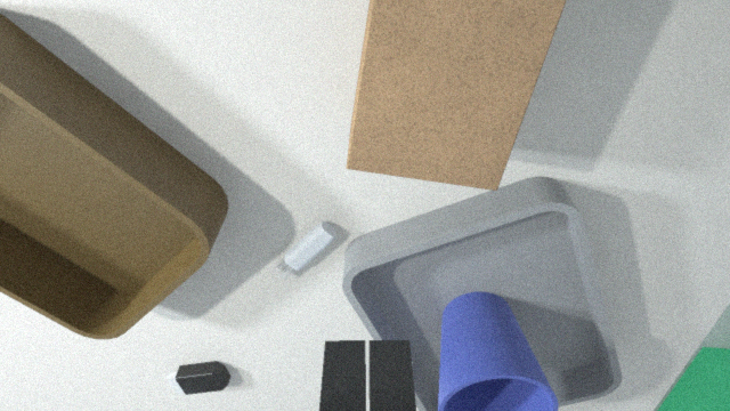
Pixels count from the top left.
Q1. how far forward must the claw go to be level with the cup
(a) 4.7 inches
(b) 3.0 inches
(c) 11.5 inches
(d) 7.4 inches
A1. (a) 4.7 inches

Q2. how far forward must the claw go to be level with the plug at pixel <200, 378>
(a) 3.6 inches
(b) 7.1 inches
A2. (b) 7.1 inches

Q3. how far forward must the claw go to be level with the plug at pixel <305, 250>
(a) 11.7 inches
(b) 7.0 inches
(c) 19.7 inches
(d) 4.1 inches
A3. (b) 7.0 inches

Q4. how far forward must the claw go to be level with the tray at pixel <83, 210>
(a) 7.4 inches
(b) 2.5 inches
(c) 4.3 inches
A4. (a) 7.4 inches

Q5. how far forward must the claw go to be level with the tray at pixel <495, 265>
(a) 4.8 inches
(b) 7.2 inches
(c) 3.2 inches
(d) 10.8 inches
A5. (b) 7.2 inches

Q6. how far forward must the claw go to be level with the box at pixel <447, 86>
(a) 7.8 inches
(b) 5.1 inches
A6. (b) 5.1 inches

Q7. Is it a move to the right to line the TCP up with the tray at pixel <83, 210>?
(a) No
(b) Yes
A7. (a) No

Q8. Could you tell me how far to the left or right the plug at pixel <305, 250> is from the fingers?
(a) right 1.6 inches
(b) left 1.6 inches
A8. (b) left 1.6 inches

